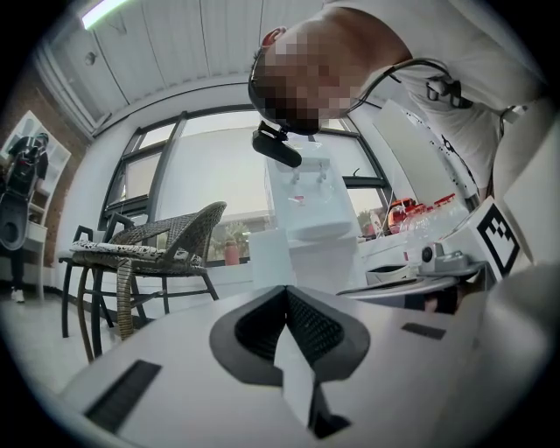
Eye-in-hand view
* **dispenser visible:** Yes
